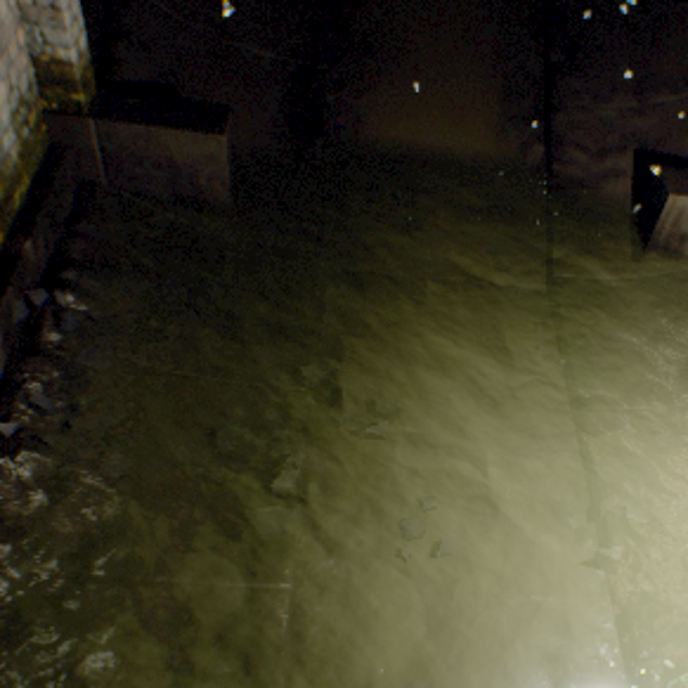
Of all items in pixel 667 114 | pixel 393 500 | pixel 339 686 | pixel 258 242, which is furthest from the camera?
pixel 667 114

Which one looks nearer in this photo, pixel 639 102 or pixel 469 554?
pixel 469 554

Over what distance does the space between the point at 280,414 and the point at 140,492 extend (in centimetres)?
85

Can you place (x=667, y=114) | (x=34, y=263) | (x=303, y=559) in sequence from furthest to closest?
(x=667, y=114), (x=34, y=263), (x=303, y=559)

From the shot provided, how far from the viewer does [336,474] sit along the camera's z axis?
419 centimetres

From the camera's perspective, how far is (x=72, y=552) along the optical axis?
349 cm

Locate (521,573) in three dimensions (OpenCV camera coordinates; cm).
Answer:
(93, 121, 376)

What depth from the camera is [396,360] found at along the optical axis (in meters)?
4.84

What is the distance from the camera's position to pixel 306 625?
11.6ft

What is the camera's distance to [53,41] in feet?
14.9

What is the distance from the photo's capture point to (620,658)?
11.2ft

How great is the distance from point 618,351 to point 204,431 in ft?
8.66

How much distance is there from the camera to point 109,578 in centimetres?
347

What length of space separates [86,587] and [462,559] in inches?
68.5

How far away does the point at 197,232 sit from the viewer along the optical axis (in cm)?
526

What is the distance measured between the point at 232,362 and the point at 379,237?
1.58 metres

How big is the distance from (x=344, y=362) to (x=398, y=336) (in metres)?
0.47

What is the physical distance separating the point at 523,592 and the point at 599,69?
4208mm

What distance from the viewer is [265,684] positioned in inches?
126

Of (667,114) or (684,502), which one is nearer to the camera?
(684,502)

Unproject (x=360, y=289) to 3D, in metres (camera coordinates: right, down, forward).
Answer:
(0.15, -0.34, 5.31)

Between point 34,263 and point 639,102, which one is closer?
point 34,263

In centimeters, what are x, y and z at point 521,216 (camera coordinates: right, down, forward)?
(134, -93, 564)
